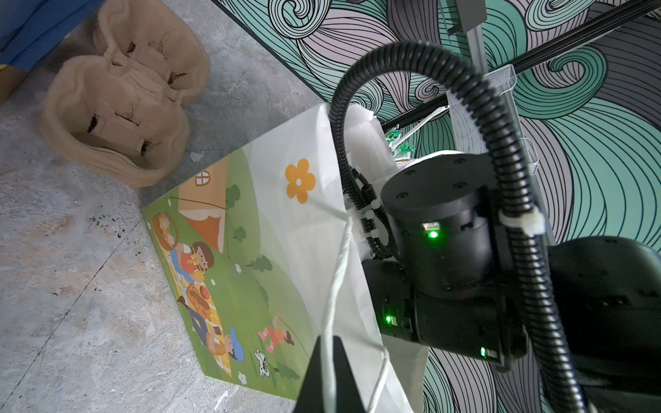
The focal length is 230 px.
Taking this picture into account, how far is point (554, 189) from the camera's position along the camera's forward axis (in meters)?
0.561

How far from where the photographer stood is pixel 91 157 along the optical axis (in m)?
0.205

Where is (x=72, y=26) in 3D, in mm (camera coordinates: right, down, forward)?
(-229, -158, 210)

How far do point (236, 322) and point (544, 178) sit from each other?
747mm

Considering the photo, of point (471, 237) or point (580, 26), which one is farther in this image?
point (580, 26)

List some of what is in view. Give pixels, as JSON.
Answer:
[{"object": "handle", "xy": [337, 272]}]

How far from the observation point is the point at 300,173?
0.116 m

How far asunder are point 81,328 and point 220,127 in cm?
29.8

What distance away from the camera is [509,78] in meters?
0.587

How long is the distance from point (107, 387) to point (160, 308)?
0.076m

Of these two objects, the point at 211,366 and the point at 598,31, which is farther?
the point at 598,31

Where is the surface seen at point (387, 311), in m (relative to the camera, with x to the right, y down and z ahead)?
(0.041, 0.061, 0.153)

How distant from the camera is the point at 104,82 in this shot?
0.235 metres

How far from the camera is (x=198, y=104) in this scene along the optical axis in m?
0.372

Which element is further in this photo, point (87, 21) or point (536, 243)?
point (87, 21)

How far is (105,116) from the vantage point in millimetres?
252

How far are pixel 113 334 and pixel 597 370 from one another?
1.221ft

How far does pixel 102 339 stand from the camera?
234mm
